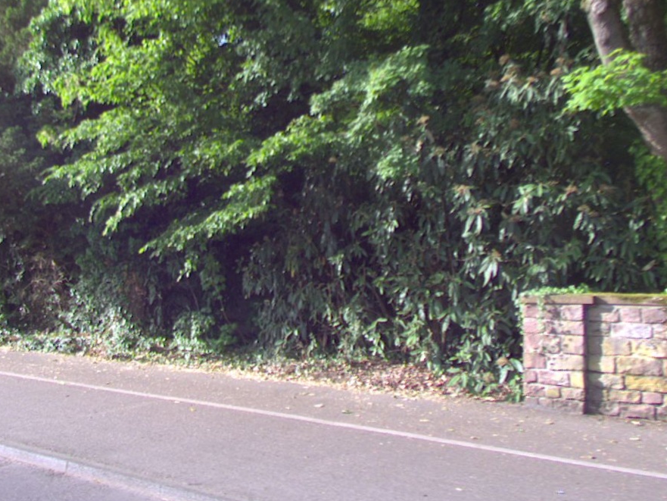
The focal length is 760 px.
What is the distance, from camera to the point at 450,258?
9.54 meters

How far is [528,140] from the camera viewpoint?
9.97 metres

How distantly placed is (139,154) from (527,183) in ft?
18.5

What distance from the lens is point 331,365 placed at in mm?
10040

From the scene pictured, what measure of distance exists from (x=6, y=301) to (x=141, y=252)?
12.5 feet

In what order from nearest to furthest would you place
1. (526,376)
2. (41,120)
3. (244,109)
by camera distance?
1. (526,376)
2. (41,120)
3. (244,109)

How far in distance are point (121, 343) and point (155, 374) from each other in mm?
1675

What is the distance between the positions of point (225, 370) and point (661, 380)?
5361mm

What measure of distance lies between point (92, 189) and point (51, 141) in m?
1.24

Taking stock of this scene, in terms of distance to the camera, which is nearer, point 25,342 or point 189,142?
point 189,142

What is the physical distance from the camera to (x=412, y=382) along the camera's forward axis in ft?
30.6

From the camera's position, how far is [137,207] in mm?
10678

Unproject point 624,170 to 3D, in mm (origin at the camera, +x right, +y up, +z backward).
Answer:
(3394, 918, -9764)

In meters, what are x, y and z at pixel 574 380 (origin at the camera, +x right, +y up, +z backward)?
(2.38, -1.28, -8.18)

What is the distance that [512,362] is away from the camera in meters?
8.94

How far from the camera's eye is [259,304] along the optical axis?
42.7 ft

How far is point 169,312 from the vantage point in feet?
40.9

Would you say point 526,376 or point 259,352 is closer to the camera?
point 526,376

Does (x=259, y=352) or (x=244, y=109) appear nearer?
(x=259, y=352)

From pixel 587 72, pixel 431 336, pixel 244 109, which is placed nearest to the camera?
pixel 587 72

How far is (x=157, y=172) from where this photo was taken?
403 inches

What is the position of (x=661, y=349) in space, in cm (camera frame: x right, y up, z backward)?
(307, -93, -788)

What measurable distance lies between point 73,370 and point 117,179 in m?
3.14
